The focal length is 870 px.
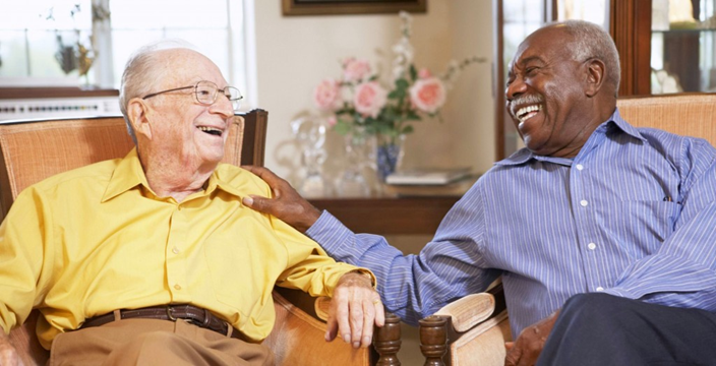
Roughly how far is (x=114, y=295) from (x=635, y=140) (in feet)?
4.09

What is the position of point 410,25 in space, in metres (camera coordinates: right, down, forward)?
(0.26, -0.78, 4.34)

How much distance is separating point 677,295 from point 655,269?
0.07m

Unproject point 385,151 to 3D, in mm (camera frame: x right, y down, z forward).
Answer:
(133, -148, 4152)

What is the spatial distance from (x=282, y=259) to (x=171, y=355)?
471 mm

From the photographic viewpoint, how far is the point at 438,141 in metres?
4.51

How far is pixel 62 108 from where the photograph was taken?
4.13m

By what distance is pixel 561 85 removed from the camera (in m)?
2.07

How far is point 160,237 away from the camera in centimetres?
190

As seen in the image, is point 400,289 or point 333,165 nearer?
point 400,289

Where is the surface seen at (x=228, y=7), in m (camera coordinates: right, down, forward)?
(-0.68, -0.93, 4.60)

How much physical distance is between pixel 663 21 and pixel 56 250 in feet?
6.43

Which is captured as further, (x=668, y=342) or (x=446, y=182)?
(x=446, y=182)

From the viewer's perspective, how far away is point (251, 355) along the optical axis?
6.15ft

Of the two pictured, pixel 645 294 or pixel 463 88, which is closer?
pixel 645 294

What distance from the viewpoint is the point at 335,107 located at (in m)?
4.21

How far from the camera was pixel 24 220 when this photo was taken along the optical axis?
6.00 ft

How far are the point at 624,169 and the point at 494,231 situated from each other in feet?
1.11

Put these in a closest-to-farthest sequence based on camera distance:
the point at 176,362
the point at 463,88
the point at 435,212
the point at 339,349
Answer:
the point at 176,362
the point at 339,349
the point at 435,212
the point at 463,88

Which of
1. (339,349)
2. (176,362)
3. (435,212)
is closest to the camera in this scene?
(176,362)

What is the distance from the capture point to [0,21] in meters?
4.35

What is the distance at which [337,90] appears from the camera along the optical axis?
4188mm

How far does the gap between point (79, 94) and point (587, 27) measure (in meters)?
2.78
